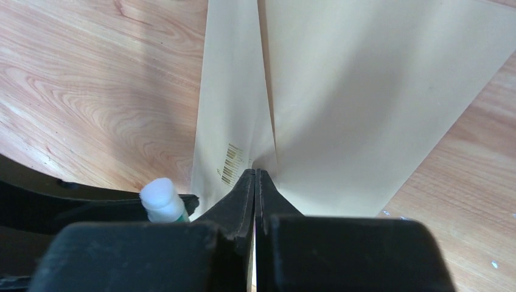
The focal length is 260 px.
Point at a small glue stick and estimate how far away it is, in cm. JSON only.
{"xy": [162, 202], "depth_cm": 13.2}
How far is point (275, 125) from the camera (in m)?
0.132
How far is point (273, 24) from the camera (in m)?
0.108
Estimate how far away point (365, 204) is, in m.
0.131
